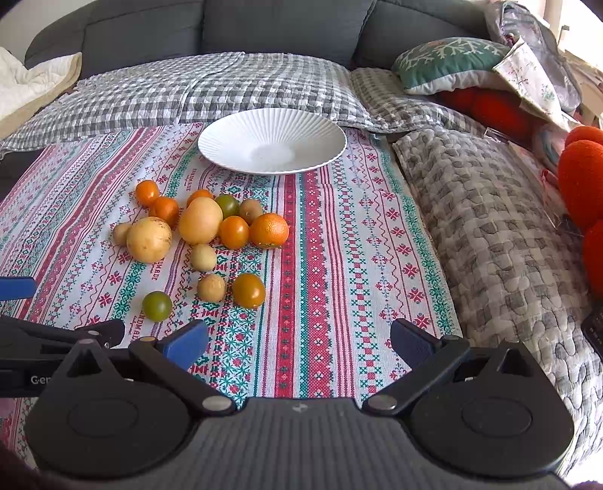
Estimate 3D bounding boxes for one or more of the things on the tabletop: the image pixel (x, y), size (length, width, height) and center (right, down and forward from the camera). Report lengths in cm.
- green tomato: [157, 306]; [2.7, 2.2, 1.7]; [-12.6, 5.5, 21.8] cm
- small potato: [211, 288]; [2.4, 2.1, 1.6]; [-7.9, 3.9, 23.7] cm
- orange tomato: [248, 290]; [2.9, 2.6, 1.6]; [-4.6, 4.1, 23.9] cm
- small potato: [203, 257]; [2.4, 1.9, 1.6]; [-9.4, 1.4, 25.9] cm
- orange tomato: [268, 230]; [3.8, 2.3, 2.9]; [-3.2, -1.1, 27.9] cm
- orange tomato: [233, 232]; [3.0, 2.3, 2.3]; [-6.8, -1.1, 27.9] cm

